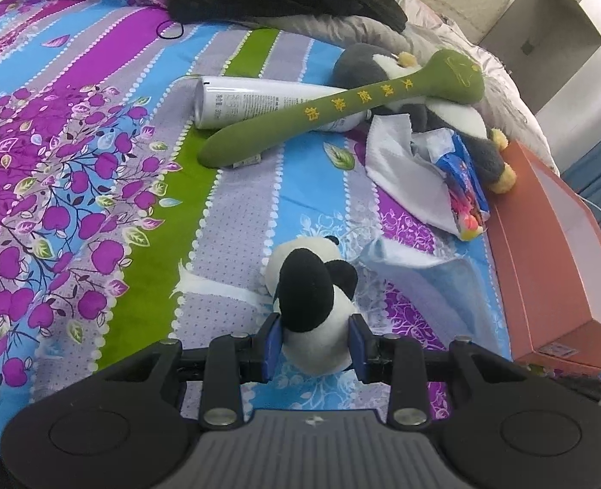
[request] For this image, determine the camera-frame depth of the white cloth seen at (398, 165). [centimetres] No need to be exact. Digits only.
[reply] 38
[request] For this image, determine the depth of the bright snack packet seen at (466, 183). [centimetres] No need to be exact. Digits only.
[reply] 34
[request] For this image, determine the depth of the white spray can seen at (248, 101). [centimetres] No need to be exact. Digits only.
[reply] 31
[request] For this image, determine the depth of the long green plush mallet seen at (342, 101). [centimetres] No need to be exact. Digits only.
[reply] 33
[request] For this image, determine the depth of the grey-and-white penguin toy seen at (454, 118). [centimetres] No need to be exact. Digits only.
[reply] 40
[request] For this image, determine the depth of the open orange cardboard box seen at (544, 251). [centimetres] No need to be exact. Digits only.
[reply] 32
